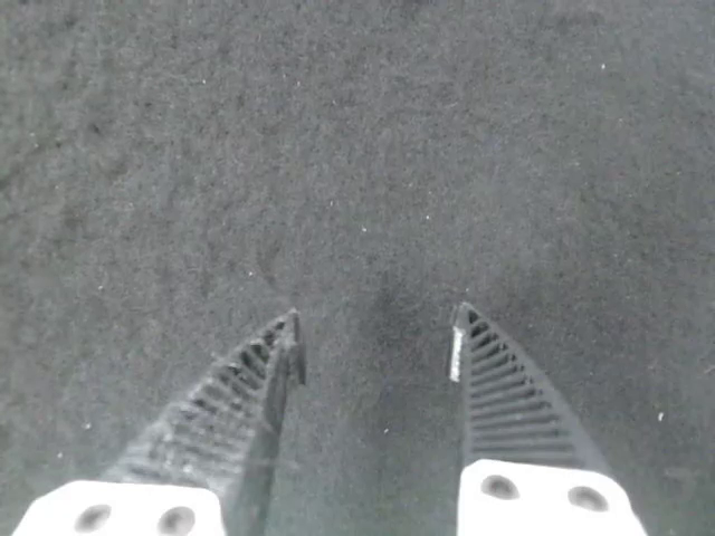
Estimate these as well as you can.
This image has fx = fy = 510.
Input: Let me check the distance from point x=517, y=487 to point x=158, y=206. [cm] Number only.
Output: 13
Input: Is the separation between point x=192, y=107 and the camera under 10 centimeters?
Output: No
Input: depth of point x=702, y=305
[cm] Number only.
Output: 16
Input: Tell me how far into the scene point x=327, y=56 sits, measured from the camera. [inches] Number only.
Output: 7
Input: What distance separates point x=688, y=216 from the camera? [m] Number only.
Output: 0.17
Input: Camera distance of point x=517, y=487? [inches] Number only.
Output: 3
